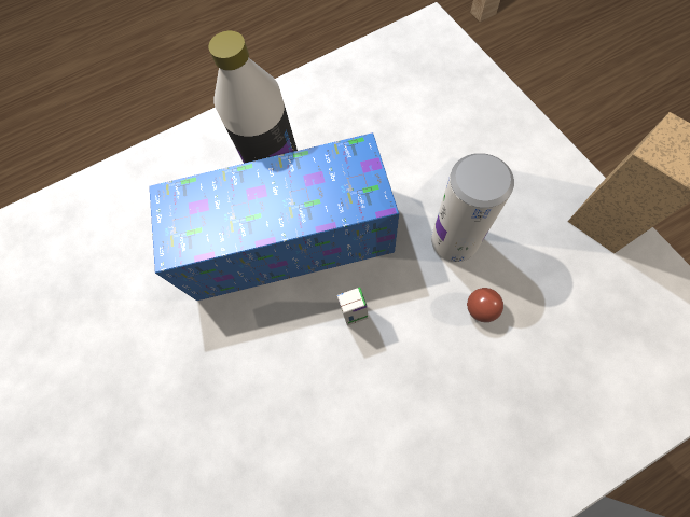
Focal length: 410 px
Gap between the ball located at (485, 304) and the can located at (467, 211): 4 centimeters
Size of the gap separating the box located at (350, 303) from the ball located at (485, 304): 10 centimeters
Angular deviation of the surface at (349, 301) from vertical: 90°
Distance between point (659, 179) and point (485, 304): 18 centimeters
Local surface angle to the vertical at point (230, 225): 90°
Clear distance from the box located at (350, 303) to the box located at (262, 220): 5 centimeters
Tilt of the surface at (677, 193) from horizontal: 90°
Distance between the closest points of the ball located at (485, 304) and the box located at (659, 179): 13 centimeters
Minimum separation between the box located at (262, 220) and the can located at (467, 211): 4 centimeters
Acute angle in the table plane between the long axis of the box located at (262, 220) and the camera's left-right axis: 13°
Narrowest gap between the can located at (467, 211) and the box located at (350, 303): 10 centimeters
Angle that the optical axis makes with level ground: 68°
